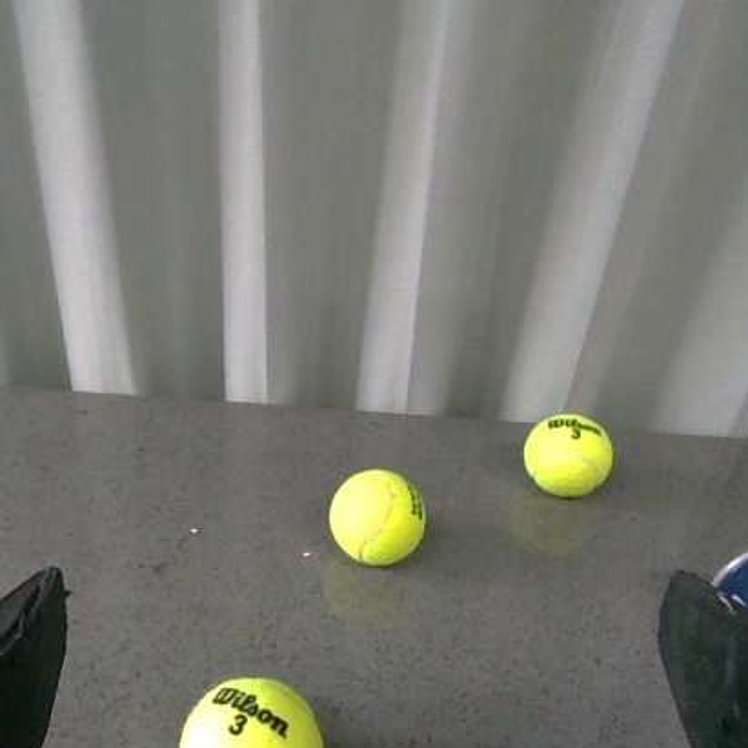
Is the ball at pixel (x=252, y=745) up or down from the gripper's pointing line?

Down

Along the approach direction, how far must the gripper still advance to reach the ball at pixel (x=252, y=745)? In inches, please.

5.4 in

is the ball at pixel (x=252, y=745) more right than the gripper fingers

No

